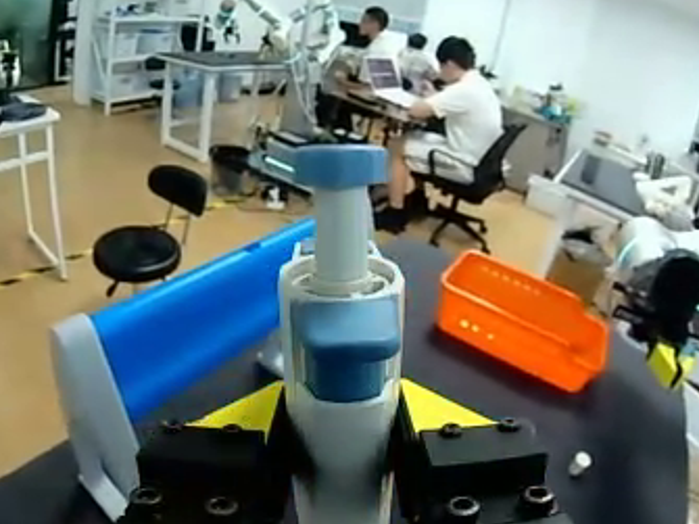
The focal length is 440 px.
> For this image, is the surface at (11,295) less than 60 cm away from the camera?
no
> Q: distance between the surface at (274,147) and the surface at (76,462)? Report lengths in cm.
Roughly 266.0 cm.
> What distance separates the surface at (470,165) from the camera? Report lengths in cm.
About 239.5 cm.
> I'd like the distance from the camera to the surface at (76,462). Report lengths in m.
Looks like 0.369 m.
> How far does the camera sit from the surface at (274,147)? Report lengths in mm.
Estimated at 2835 mm.
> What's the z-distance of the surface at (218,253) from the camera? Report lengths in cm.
I'd estimate 214.5 cm.
